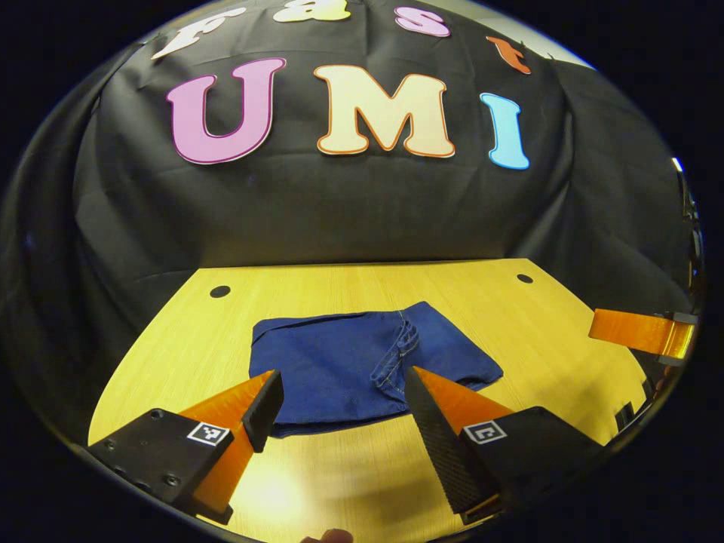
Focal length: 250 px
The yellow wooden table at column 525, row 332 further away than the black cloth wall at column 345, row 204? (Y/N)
N
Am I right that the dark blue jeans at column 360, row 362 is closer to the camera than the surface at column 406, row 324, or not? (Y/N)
Y
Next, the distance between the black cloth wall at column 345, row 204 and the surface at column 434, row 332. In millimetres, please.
approx. 375 millimetres
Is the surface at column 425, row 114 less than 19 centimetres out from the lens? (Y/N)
N
